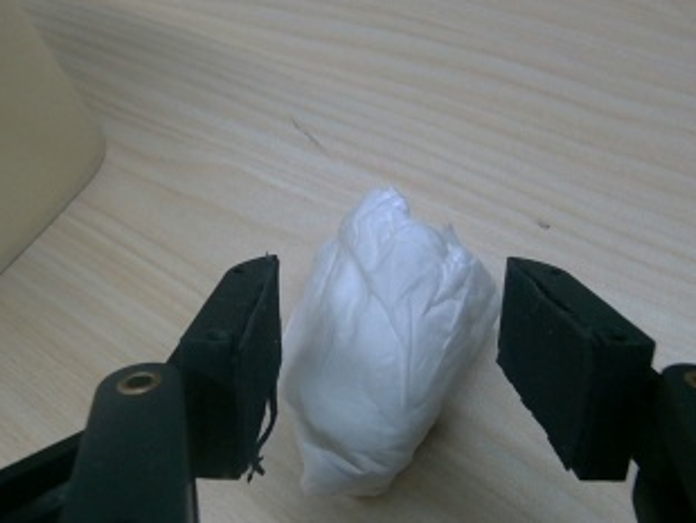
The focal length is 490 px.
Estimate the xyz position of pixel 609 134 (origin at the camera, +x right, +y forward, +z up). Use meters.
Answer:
(0.093, 0.173, 0.045)

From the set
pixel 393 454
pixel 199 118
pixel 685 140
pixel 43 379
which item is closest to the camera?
pixel 393 454

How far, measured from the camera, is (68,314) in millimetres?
158

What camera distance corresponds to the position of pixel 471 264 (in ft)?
0.38

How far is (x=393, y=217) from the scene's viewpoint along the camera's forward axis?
111 mm

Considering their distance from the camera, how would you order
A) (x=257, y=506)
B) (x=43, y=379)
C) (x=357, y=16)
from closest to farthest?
(x=257, y=506) < (x=43, y=379) < (x=357, y=16)

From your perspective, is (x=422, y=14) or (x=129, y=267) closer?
(x=129, y=267)

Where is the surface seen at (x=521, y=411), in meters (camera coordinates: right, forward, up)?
(0.046, 0.129, -0.040)

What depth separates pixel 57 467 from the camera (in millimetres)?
60

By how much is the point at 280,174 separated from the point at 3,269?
0.331 feet

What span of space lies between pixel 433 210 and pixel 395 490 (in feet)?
0.28

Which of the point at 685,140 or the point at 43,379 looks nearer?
the point at 43,379

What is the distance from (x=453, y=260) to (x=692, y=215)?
0.305 feet

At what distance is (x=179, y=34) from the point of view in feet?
0.74

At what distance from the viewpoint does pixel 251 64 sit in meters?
0.21

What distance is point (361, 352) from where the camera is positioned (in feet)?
0.34

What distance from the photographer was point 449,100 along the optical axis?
0.618 feet

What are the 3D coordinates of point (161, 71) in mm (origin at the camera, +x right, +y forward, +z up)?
(-82, 214, 84)

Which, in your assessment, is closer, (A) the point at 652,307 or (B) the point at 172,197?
(A) the point at 652,307

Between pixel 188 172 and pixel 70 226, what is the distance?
0.05 meters

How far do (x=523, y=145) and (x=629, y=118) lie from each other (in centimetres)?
4.0

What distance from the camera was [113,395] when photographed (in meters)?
0.06

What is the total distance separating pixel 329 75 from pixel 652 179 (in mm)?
126
